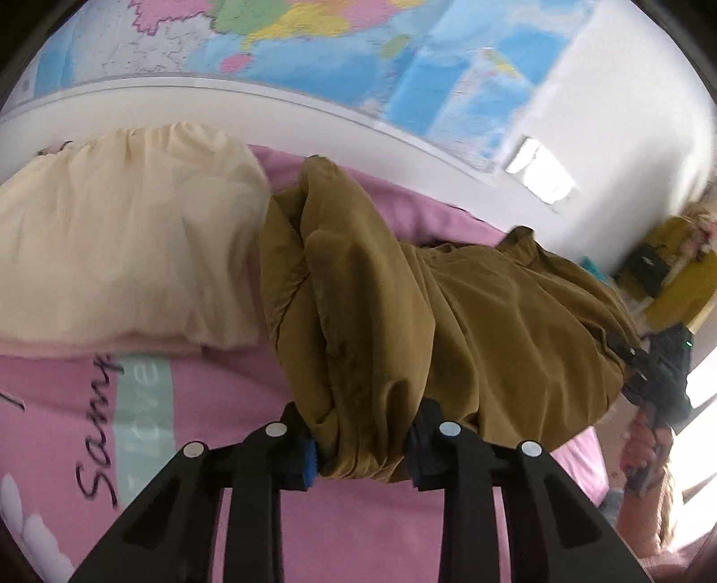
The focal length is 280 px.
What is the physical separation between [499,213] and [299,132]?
1.362 feet

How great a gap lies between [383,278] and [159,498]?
0.309 feet

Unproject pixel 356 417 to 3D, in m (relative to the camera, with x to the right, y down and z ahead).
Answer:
(-0.001, 0.035, 0.083)

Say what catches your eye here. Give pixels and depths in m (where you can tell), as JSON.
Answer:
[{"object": "pink bedsheet", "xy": [215, 404], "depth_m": 0.169}, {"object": "olive-brown garment", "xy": [403, 305], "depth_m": 0.092}, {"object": "cream tulle skirt", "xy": [125, 238]}]

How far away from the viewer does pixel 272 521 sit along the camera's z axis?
0.146ft

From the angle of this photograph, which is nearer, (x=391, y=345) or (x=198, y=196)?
(x=391, y=345)

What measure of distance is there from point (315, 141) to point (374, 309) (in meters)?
0.329

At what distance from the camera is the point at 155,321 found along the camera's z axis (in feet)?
0.426

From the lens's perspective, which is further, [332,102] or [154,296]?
[332,102]

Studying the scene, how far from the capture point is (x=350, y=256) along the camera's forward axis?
0.299 ft

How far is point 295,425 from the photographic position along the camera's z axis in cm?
8.1

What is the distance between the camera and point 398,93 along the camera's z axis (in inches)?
11.07

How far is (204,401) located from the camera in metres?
0.167

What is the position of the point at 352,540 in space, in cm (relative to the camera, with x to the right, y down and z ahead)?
(-0.5, 16.5, 14.4)

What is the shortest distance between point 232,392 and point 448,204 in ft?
1.479

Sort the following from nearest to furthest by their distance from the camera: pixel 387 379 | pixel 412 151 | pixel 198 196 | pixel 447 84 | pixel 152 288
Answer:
pixel 387 379 < pixel 152 288 < pixel 198 196 < pixel 447 84 < pixel 412 151

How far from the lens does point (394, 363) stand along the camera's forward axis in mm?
81

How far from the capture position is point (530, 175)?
0.414 meters
